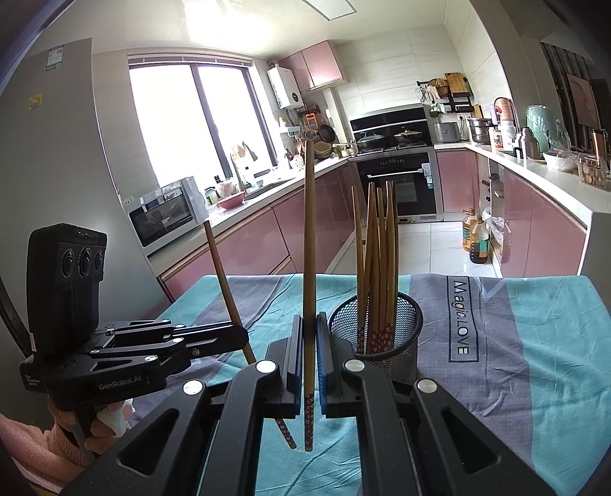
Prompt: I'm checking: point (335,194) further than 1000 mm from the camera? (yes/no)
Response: Yes

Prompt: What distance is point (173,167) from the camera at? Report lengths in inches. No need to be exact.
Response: 52 in

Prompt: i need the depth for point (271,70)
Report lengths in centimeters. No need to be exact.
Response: 184 cm

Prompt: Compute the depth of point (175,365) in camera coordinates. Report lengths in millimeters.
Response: 106 mm

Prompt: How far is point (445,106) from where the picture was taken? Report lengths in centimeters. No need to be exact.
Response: 174 cm

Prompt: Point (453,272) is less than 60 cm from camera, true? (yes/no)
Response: No

